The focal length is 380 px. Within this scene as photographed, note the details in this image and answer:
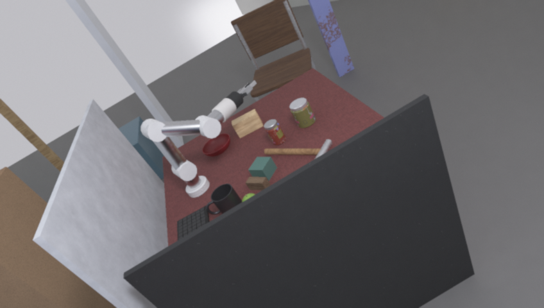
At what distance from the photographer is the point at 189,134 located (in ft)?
4.588

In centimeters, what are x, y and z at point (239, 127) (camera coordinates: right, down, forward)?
(-14.8, -12.2, 172.3)

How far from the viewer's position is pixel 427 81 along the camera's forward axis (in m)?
2.545

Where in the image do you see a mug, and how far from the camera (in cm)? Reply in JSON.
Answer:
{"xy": [225, 202], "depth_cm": 129.5}

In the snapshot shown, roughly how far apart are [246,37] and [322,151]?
5.228ft

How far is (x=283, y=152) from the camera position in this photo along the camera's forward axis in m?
1.465

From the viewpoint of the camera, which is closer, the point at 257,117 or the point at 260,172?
the point at 260,172

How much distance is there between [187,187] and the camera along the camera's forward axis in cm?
155.5

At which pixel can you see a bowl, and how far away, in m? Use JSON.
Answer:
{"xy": [217, 145], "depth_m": 1.782}

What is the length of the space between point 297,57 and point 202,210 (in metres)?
1.576

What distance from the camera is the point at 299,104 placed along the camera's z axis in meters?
1.520

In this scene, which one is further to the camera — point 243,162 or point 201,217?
point 243,162

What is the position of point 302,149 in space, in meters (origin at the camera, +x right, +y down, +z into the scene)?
(0.114, -0.016, 1.411)

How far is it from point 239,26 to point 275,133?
139.2cm

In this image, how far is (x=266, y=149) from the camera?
152.8cm

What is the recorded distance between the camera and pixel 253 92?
2512 mm

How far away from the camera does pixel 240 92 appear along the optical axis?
157.4cm

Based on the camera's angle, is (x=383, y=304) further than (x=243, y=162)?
No

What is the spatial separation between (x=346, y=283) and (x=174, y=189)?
32.99 inches

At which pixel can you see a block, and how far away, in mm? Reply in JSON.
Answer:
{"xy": [247, 123], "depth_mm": 1720}
